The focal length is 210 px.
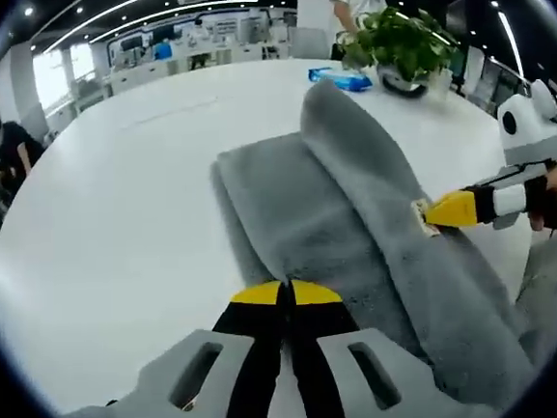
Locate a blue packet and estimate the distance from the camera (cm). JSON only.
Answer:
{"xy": [341, 77], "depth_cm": 44.8}

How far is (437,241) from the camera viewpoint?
12.1cm

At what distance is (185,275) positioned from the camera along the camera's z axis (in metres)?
0.140

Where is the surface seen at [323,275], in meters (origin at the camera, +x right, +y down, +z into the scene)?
(0.029, 0.042, 0.123)

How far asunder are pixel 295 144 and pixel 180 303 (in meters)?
0.175

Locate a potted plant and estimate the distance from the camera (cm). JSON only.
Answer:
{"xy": [403, 43], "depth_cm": 34.1}

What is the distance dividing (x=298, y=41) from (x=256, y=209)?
7.857 ft

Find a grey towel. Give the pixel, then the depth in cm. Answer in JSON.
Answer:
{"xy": [293, 203], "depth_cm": 15.8}

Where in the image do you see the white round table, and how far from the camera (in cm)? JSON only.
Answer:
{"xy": [128, 222], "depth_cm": 17.1}

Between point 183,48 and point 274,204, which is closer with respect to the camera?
point 274,204

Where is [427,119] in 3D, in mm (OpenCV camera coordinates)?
(375, -219, 378)

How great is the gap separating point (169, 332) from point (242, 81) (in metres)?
0.608

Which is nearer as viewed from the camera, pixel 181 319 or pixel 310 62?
pixel 181 319

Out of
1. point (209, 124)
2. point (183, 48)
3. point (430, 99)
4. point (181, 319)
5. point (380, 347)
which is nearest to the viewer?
point (380, 347)

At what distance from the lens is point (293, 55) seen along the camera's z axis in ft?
5.857

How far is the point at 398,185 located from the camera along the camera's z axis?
0.154 meters

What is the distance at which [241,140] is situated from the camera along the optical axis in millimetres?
267

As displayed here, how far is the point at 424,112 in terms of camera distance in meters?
0.412

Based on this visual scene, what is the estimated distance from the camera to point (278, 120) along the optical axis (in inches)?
12.25

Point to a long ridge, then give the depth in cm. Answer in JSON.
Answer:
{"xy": [370, 164], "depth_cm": 16.3}

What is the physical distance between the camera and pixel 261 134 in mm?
276

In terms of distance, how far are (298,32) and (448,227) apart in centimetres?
246.3
